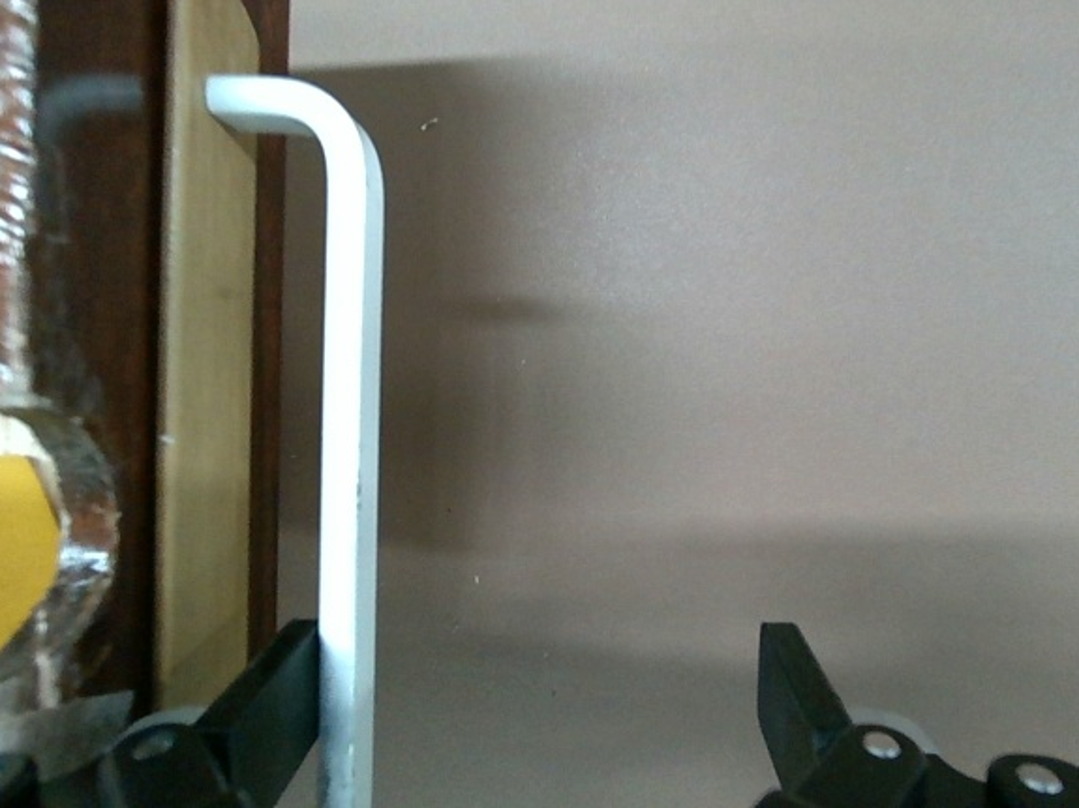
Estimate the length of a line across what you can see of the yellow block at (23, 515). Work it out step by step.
Physical size ≈ 2.7 cm
Endpoints: (23, 458), (23, 623)
Size in the image = 623 - 458 = 165 px
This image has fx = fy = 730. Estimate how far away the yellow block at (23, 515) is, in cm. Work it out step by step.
Distance = focal length · physical size / size in the image = 730 · 2.7 / 165 = 11.9 cm
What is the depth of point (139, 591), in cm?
13.1
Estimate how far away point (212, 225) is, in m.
0.147
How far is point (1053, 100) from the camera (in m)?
0.249
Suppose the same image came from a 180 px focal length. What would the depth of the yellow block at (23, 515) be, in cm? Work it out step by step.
Distance = focal length · physical size / size in the image = 180 · 2.7 / 165 = 2.9 cm
